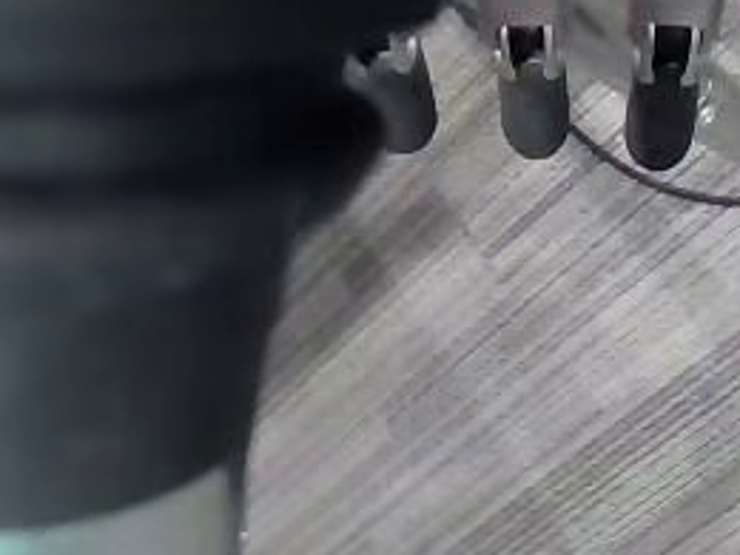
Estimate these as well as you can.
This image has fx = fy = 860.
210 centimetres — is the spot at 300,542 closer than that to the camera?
Yes.
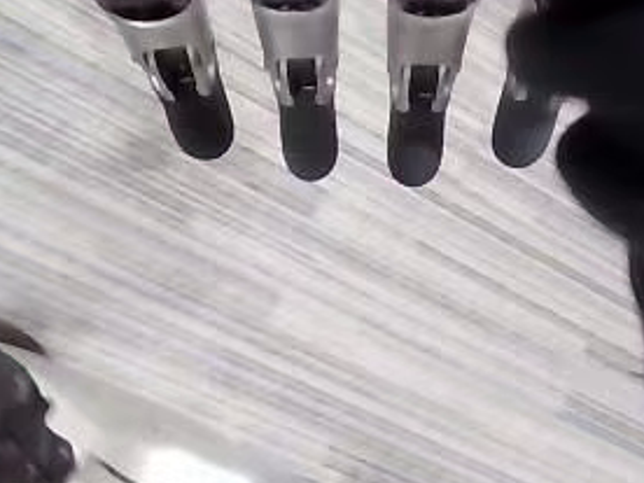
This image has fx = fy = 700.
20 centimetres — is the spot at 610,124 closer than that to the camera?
Yes.
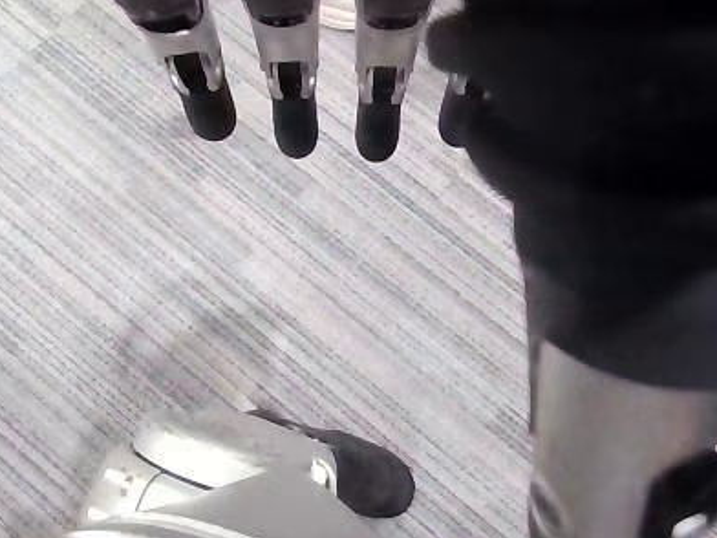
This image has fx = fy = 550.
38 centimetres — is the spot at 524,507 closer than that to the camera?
No.
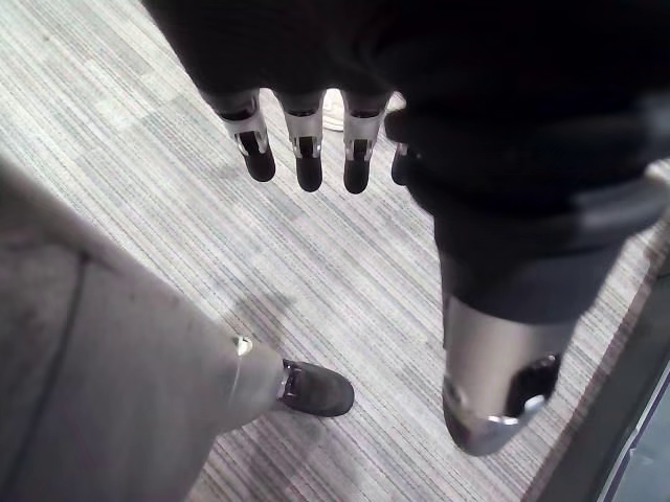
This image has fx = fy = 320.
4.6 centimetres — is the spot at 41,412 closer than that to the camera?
No.
